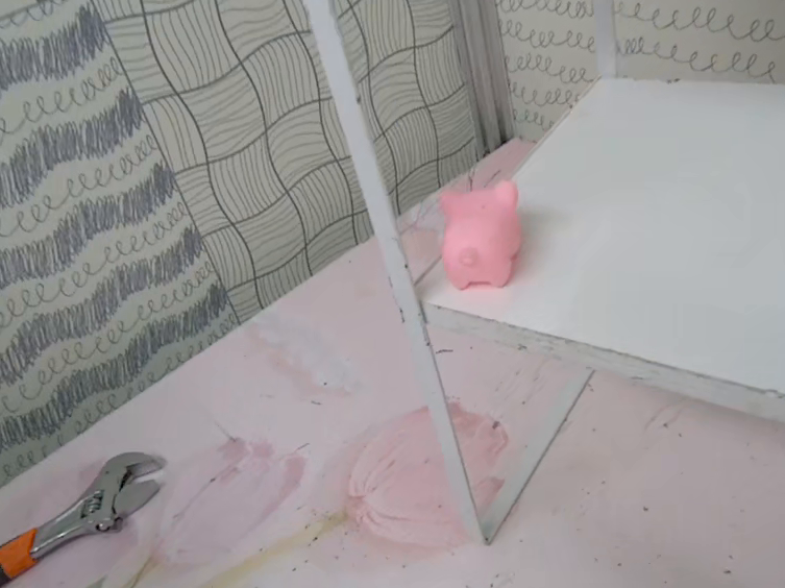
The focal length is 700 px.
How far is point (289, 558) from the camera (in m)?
0.414
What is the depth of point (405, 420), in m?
0.474
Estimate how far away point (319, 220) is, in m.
0.676
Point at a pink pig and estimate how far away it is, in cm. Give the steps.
Location: (482, 213)
Edges: (477, 190), (484, 283)
Size in pixels = √((484 − 477)² + (283 − 190)²) = 93 px
True size ≈ 3.6 cm
Depth = focal length × true size / size in pixels = 700 × 3.6 / 93 = 27.1 cm
